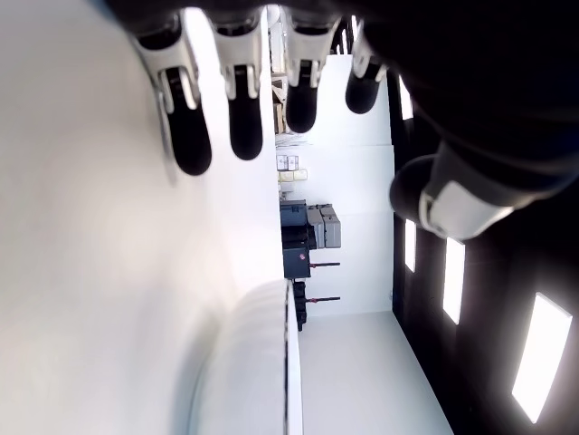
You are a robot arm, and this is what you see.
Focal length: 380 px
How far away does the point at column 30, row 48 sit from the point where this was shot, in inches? 2.0 inches
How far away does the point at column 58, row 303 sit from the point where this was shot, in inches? 2.6 inches
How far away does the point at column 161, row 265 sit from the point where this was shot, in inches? 4.9 inches
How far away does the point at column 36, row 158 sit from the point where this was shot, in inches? 2.3 inches
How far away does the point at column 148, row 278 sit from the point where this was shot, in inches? 4.5 inches
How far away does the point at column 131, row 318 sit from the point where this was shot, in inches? 3.9 inches
